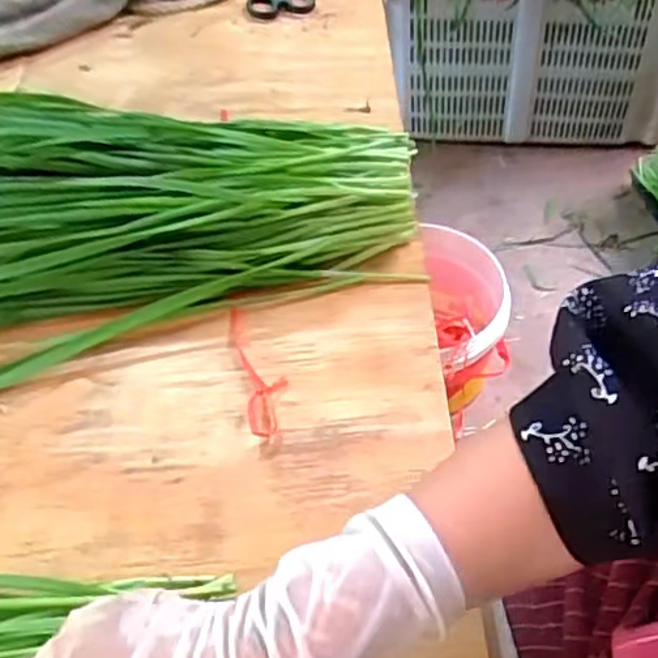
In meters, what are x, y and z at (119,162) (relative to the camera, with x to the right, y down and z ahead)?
(-0.135, -0.111, 0.546)

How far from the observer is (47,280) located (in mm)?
493

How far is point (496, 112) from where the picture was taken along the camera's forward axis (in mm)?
1461

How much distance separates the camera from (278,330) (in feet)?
1.606

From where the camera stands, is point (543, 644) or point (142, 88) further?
point (142, 88)

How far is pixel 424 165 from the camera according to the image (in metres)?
1.537

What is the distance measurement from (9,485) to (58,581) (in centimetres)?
7.8

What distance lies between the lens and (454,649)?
1.136ft

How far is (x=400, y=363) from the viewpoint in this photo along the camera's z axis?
46.5 cm

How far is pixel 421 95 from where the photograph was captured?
1447 millimetres

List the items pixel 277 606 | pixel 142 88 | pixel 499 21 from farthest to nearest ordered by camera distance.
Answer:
1. pixel 499 21
2. pixel 142 88
3. pixel 277 606

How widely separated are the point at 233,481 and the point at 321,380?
7.9 cm

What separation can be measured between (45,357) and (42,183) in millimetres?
116

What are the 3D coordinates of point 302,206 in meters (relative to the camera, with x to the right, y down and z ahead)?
(-0.014, -0.077, 0.494)

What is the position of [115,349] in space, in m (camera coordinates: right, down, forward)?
(-0.124, 0.013, 0.487)

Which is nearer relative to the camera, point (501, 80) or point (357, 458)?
point (357, 458)

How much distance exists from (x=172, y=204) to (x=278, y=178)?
0.066 meters

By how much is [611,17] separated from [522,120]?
0.263 meters

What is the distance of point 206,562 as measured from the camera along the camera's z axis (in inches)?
15.43

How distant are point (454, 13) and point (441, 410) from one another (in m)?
1.046

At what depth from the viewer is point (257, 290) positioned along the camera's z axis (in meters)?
0.502

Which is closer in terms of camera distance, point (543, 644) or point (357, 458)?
point (543, 644)

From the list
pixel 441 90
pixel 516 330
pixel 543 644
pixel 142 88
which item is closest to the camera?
pixel 543 644
